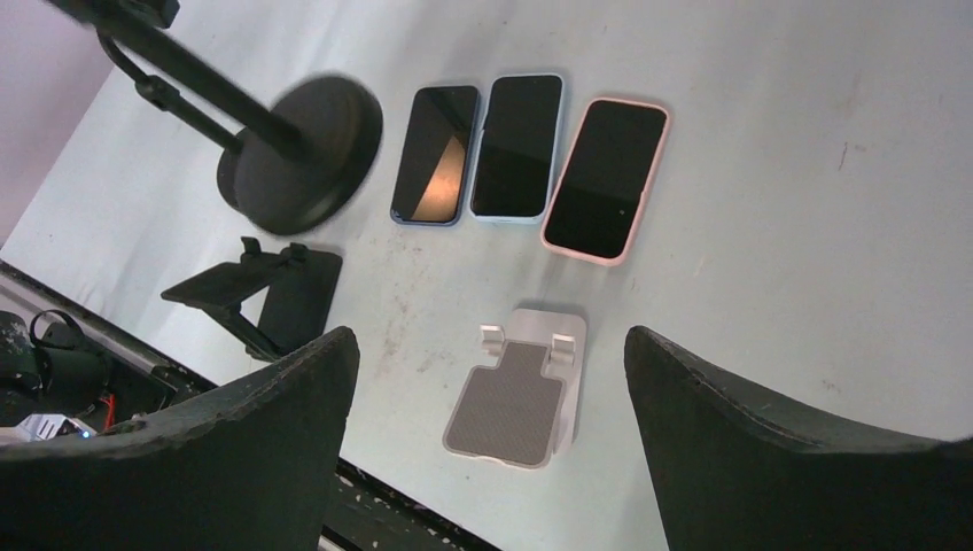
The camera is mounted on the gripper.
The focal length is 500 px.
Would a move to the left bring the gripper in line with the black phone stand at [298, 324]? (Y/N)
Y
teleop check: sideways distance from claw to the blue phone at [430, 183] (mm)?
56 millimetres left
Report the depth value at the black phone stand. Give it in mm.
470 millimetres
What's the along-axis gap between the gripper tips and the blue phone at [430, 183] (mm)?
288 millimetres
